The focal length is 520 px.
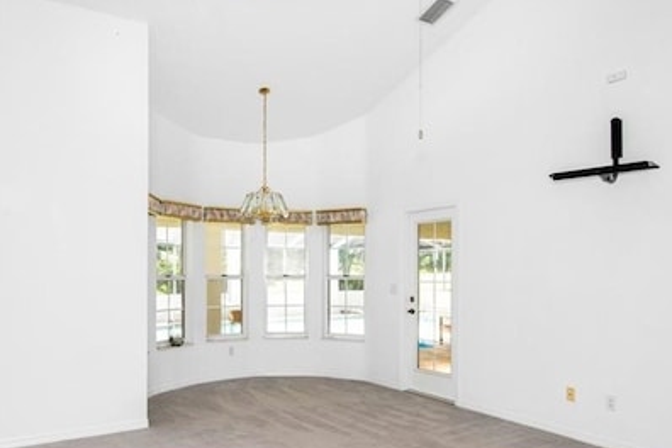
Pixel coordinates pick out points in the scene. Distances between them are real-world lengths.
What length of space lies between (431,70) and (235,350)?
4.18 metres

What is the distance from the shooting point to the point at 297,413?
16.5 feet

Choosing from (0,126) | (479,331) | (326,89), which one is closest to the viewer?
(0,126)

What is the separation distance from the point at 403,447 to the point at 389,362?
7.27 feet

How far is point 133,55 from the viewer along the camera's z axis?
15.3ft

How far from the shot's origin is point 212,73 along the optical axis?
559 centimetres

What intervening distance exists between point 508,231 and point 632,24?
1.88 meters

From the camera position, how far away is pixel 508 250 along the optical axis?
197 inches

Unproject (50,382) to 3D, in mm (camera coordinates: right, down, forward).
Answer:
(-2352, 1305, 4085)

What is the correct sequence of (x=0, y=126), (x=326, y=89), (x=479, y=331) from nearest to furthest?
(x=0, y=126) → (x=479, y=331) → (x=326, y=89)

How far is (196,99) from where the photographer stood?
5961 millimetres

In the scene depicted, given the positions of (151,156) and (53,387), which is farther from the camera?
(151,156)

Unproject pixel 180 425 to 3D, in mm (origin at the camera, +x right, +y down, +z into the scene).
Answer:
(-1427, 1848, 4590)

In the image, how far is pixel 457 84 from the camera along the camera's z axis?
221 inches

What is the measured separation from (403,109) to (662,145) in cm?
291

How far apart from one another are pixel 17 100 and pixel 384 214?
402 centimetres

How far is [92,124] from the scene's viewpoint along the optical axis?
14.5 feet

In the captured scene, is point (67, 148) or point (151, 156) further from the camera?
point (151, 156)

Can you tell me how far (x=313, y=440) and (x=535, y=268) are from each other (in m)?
2.48

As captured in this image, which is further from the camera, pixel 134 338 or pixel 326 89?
pixel 326 89

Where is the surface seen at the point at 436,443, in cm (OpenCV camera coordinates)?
(82, 179, 416)

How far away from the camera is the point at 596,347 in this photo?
427 cm

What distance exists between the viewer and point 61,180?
4249mm
